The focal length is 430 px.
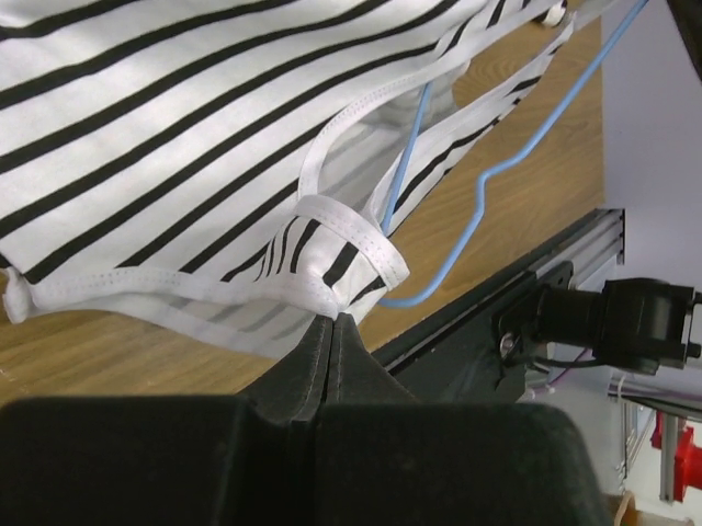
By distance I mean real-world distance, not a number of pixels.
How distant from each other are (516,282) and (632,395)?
442 millimetres

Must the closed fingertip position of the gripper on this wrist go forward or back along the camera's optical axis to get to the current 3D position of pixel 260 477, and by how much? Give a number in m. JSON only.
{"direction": "back", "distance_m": 0.103}

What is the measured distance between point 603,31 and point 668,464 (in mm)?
1165

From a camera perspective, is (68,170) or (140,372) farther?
(140,372)

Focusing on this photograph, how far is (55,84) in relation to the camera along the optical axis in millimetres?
164

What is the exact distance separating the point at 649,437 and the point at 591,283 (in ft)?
2.498

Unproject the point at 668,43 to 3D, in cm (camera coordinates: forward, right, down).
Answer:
(57.0, 42.1, -30.1)

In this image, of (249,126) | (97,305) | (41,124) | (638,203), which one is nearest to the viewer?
(41,124)

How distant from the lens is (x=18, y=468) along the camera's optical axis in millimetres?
31

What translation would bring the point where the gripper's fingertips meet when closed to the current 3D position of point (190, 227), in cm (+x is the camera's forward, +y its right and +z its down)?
(5.8, -7.3, -3.8)

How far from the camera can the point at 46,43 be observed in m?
0.160

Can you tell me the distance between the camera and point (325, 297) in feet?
0.491

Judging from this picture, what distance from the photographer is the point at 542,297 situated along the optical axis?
1.559 feet

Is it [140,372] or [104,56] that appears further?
[140,372]

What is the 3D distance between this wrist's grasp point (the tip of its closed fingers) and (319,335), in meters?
0.032

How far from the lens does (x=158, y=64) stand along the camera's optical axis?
184 millimetres

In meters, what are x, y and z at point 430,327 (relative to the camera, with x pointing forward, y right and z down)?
(0.364, 0.065, 0.050)

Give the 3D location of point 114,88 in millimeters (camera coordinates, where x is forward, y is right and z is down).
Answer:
(177, -100, -75)

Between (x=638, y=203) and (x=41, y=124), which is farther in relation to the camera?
(x=638, y=203)

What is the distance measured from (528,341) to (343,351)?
1.348 ft

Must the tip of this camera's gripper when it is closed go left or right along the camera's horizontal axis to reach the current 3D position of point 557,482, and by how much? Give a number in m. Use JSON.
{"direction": "right", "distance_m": 0.021}

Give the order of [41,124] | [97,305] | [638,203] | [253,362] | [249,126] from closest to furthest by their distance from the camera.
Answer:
[41,124] < [97,305] < [249,126] < [253,362] < [638,203]

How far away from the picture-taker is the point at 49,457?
3.1cm

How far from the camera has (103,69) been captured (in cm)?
17.3

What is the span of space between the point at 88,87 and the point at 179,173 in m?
0.048

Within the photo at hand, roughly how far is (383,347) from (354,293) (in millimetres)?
171

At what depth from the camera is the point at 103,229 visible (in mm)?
179
